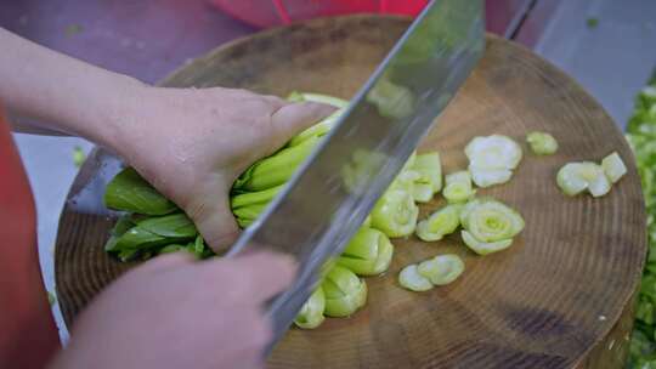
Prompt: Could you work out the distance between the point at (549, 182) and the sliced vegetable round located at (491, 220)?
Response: 6.4 centimetres.

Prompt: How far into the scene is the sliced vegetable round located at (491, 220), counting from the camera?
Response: 77.6 centimetres.

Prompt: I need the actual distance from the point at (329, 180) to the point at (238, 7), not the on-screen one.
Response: 46.2 centimetres.

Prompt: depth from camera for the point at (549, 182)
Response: 81.1 centimetres.

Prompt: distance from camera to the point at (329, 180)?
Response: 63.6 centimetres.

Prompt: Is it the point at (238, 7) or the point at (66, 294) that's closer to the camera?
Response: The point at (66, 294).

